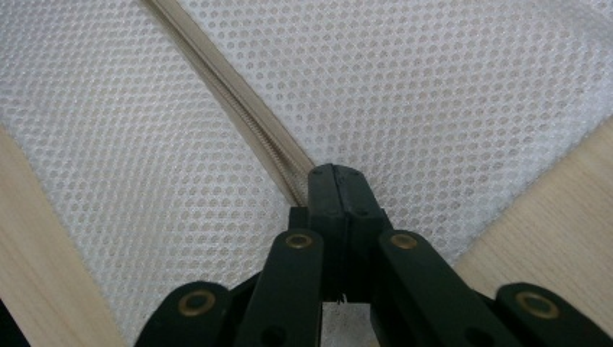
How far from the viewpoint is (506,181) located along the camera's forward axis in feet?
0.355

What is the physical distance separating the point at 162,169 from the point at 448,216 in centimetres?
10.5

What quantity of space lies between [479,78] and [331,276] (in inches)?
3.51

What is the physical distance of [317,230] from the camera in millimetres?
77

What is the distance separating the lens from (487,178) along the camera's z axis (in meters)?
0.108

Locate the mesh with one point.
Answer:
(434, 87)

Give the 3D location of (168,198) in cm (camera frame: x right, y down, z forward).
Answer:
(-5.1, 0.9, 11.6)

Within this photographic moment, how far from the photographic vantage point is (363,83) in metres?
0.116

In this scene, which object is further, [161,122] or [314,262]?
[161,122]

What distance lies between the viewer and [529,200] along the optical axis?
108mm

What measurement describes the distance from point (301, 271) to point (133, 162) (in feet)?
0.299

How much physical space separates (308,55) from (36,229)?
0.125 m

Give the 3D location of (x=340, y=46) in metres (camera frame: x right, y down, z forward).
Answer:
(0.013, -0.048, 0.120)

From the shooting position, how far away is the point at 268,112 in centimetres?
11.8

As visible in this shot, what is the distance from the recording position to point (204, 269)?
0.110 m

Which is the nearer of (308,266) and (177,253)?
(308,266)

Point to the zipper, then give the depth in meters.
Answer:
(239, 109), 0.120 meters

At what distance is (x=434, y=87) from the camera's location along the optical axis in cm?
11.4
